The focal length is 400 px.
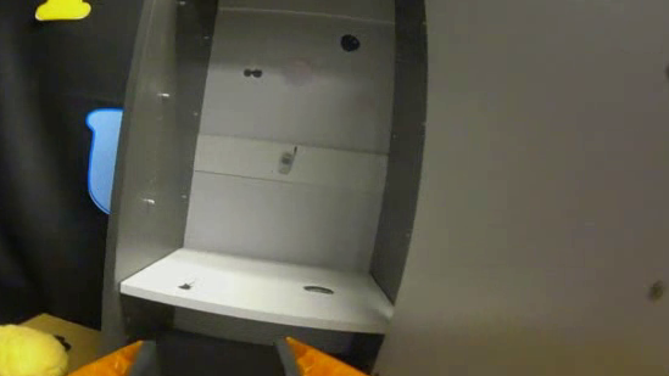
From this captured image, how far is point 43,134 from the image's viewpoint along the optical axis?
28.59 inches

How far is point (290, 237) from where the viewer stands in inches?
27.64

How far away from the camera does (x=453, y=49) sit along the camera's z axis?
14.27 inches

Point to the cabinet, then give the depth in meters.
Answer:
(291, 80), 0.688 meters

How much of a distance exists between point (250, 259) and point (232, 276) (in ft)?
0.379

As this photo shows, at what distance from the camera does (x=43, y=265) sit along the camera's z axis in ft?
2.443

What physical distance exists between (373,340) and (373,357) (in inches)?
1.86

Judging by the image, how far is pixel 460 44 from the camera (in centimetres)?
34.8

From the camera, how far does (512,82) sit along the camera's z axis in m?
0.263

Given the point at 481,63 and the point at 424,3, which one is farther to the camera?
the point at 424,3

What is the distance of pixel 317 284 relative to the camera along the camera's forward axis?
1.925ft

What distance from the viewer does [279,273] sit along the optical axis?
61.7cm

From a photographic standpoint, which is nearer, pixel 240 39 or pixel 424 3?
pixel 424 3

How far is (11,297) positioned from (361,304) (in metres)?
0.895

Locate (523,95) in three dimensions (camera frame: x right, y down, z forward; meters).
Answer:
(0.140, -0.069, 0.250)

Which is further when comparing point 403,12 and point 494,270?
point 403,12

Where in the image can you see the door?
(567, 185)

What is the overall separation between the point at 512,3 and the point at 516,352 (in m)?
0.270

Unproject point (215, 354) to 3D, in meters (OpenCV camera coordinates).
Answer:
(-0.193, 0.344, 0.618)
